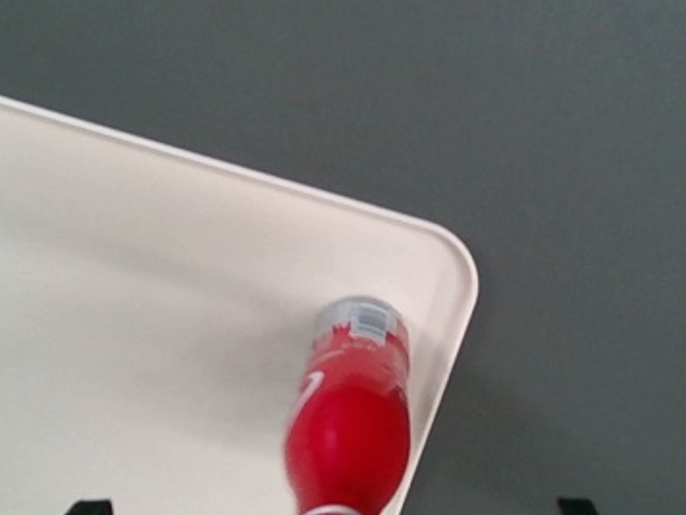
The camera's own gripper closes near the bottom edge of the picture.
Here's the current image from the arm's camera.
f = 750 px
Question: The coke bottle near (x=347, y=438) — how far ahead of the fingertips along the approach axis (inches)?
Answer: Something like 4.1 inches.

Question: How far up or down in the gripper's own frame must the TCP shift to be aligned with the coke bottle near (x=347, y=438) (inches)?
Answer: Move the gripper 0.9 inches down.

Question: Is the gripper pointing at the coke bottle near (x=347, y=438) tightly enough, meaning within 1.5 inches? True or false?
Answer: True.

